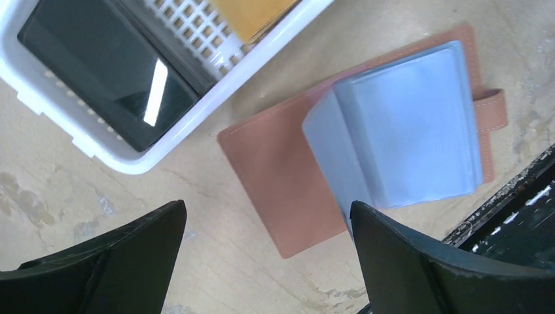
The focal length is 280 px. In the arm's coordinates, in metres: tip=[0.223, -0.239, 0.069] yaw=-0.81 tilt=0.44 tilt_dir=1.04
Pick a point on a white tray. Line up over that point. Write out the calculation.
White tray: pixel (188, 16)
Going straight down, the gripper lands at: (275, 177)
Offset right in the image: about -0.055 m
Offset up in the image: about 0.092 m
Image right, in the arm's axes = (cos(yaw), sin(yaw)) = (cos(-0.81), sin(-0.81)) = (0.689, -0.724)
Image up, in the arm's axes = (-sin(yaw), cos(yaw)) = (0.724, 0.689)
Move = offset right * image right + offset up * image up = -0.055 * (0.689, -0.724) + 0.092 * (0.724, 0.689) = (0.029, 0.103) m
Target = tip + move = (0.223, -0.239) + (0.029, 0.103) = (0.252, -0.136) m
Length of the move = sqrt(0.029^2 + 0.103^2) = 0.107 m
Lined up to begin with (within 0.02 m)? 0.107 >= 0.02, so no
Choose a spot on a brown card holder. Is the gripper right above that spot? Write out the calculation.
Brown card holder: pixel (264, 145)
Going straight down, the gripper lands at: (275, 177)
Offset right in the image: about -0.006 m
Offset up in the image: about 0.021 m
Image right, in the arm's axes = (cos(yaw), sin(yaw)) = (cos(-0.81), sin(-0.81)) = (0.689, -0.724)
Image up, in the arm's axes = (-sin(yaw), cos(yaw)) = (0.724, 0.689)
Move = offset right * image right + offset up * image up = -0.006 * (0.689, -0.724) + 0.021 * (0.724, 0.689) = (0.011, 0.019) m
Target = tip + move = (0.223, -0.239) + (0.011, 0.019) = (0.234, -0.220) m
Length of the move = sqrt(0.011^2 + 0.019^2) = 0.022 m
Lined up (within 0.02 m)? 0.022 >= 0.02, so no
